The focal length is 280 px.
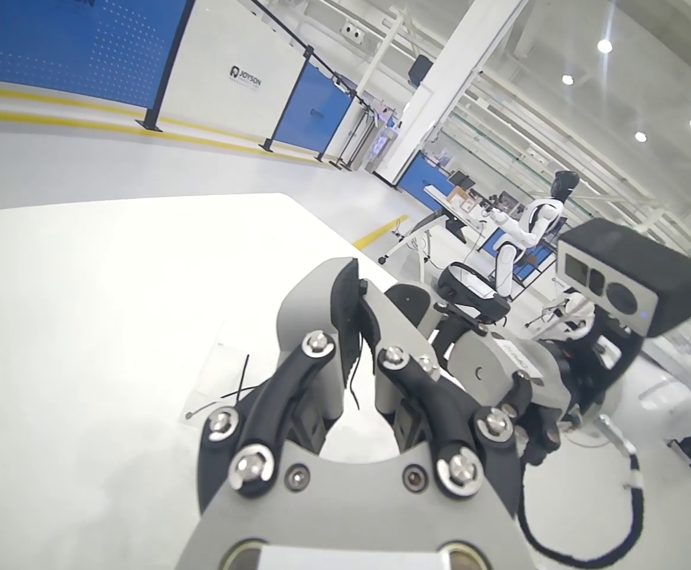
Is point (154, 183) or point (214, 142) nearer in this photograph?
point (154, 183)

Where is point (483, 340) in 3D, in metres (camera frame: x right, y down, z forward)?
(0.094, 0.038, 0.188)

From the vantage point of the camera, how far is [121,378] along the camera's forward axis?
22.8cm

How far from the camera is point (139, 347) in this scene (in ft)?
0.832

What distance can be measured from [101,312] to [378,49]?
18.876 ft

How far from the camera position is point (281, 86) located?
2.735 m

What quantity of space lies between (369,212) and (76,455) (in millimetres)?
3601

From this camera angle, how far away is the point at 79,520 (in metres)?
0.157

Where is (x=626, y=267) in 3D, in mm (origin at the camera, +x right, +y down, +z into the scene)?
(134, -8, 123)

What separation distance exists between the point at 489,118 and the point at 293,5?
12.659ft

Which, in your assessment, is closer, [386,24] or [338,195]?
[338,195]

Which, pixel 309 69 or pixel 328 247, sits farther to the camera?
pixel 309 69

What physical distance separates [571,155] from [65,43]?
6.313m

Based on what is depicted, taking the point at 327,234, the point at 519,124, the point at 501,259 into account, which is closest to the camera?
the point at 327,234

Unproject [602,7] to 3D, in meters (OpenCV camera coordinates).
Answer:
(2.948, -3.208, 2.623)

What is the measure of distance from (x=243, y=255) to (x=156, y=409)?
0.264 meters

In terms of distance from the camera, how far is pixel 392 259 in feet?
8.919

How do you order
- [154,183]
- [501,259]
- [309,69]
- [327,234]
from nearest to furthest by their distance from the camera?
[327,234] < [154,183] < [501,259] < [309,69]

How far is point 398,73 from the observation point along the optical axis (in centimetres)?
482.8

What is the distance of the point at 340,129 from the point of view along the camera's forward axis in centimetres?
413.8

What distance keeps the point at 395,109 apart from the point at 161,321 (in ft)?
19.012

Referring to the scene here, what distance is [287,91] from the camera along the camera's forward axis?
283.0 cm

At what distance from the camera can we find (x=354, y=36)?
439.9 centimetres
